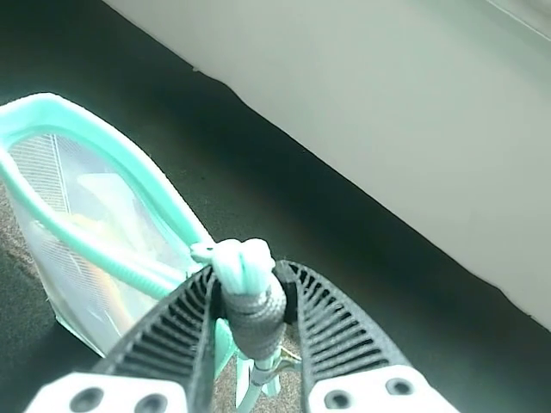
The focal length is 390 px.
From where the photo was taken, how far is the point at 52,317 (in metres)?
0.322

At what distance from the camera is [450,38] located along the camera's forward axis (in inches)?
12.43

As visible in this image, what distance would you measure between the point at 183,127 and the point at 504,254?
388 millimetres

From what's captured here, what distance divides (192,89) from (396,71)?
0.284m

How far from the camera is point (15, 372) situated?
0.950ft

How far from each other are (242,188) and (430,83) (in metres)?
0.225

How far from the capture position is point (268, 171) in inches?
18.96

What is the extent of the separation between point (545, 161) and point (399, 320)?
7.84 inches

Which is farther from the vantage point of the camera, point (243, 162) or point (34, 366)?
point (243, 162)

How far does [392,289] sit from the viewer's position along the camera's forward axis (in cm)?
42.5

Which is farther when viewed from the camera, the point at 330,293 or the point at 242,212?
the point at 242,212

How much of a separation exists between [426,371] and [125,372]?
1.215ft

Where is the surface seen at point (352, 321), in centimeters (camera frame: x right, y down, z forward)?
(2.0, 3.0, 9.8)

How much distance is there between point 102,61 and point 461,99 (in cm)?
44.0

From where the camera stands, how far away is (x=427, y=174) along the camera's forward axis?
406 millimetres

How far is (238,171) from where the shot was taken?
0.470 meters

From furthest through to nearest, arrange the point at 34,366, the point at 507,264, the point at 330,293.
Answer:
the point at 507,264 → the point at 34,366 → the point at 330,293

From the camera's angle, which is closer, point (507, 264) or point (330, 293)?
point (330, 293)

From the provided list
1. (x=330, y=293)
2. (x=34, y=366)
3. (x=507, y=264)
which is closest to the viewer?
(x=330, y=293)

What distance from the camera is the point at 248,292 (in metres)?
0.112

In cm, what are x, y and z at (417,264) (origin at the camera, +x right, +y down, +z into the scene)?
(16.9, 7.4, 45.3)

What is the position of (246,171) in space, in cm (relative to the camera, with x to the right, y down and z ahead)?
(-2.9, -3.5, 47.3)

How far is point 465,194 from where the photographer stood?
0.395m
